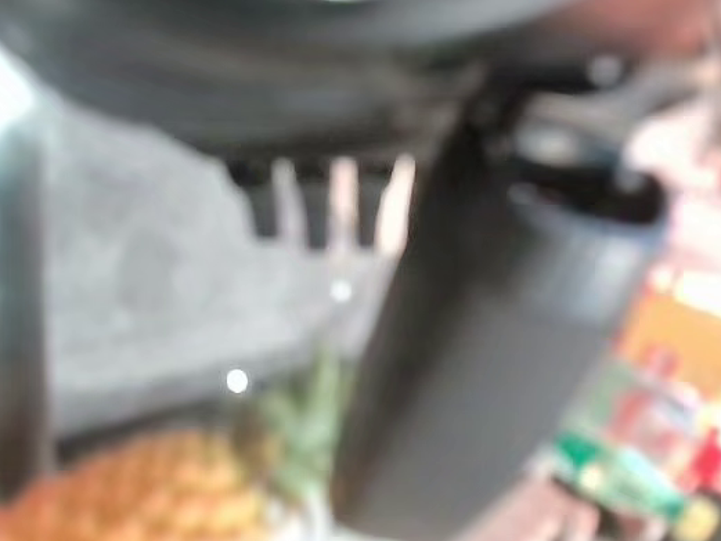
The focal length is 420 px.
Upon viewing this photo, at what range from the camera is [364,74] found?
0.05 metres

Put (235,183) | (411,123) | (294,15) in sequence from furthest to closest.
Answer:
(235,183) > (411,123) > (294,15)

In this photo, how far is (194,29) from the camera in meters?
0.04

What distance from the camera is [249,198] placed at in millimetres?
146

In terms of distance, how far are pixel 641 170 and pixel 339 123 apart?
4.0cm

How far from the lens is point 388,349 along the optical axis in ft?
0.20

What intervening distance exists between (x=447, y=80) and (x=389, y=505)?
0.07 m

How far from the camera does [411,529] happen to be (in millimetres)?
74

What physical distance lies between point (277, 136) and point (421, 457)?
55 mm

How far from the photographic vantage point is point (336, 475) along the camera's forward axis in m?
0.08

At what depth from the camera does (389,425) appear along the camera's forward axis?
2.50 inches

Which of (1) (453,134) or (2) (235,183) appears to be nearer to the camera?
(1) (453,134)

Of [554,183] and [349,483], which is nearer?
[554,183]

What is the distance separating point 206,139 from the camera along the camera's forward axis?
0.228 feet

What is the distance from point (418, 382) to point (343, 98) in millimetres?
39

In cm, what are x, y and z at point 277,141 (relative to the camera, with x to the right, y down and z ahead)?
(-1.4, -2.1, 7.0)

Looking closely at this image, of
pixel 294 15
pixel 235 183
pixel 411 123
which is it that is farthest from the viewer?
pixel 235 183

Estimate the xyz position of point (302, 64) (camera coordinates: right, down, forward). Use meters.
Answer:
(-0.007, -0.023, 0.047)

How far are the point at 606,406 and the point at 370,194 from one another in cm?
26.4

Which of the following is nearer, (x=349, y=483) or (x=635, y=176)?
(x=635, y=176)

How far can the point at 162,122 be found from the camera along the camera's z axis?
64 millimetres

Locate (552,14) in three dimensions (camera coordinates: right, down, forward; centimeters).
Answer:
(1.8, -2.4, 4.0)

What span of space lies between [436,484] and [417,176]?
0.05m
